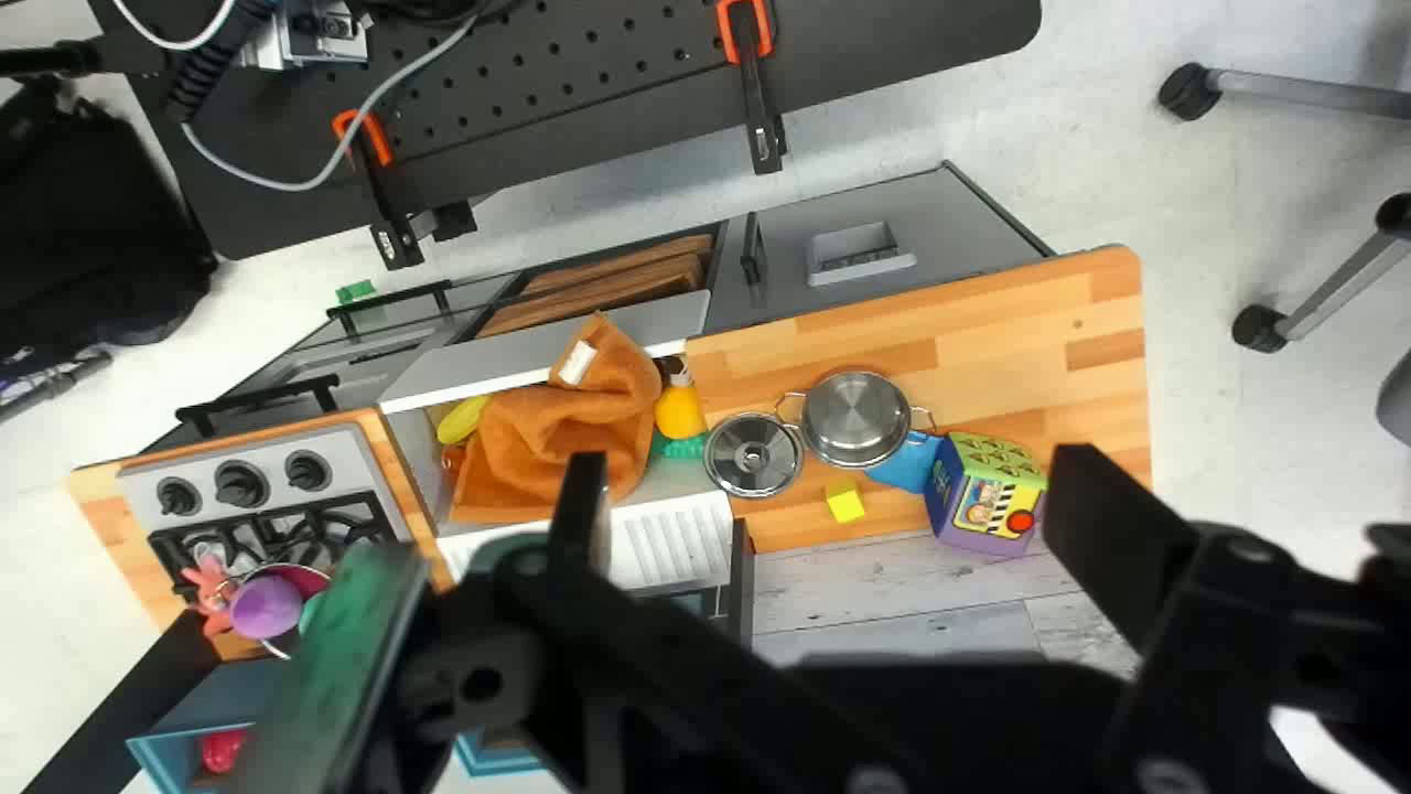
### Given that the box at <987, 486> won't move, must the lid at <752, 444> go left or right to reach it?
right

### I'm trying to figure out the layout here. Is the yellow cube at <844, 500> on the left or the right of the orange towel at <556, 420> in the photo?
right

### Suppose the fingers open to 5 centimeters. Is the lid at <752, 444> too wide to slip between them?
yes

